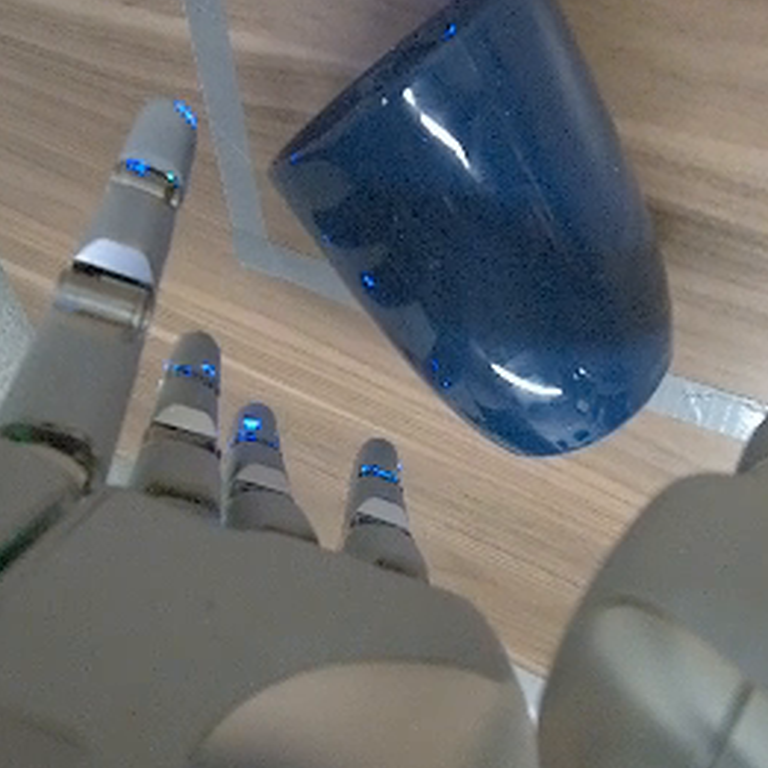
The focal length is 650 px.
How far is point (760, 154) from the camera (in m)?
0.18
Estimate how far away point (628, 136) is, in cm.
19.4
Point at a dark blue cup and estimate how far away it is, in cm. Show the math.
Pixel: (454, 183)
Edge pixels: (379, 325), (619, 154)
Size in pixels = √((619 − 379)² + (325 − 154)²) = 295 px
Actual size ≈ 7.4 cm
Distance from the camera = focal length × actual size ÷ size in pixels = 650 × 7.4 ÷ 295 = 16.3 cm
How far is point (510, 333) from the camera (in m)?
0.17
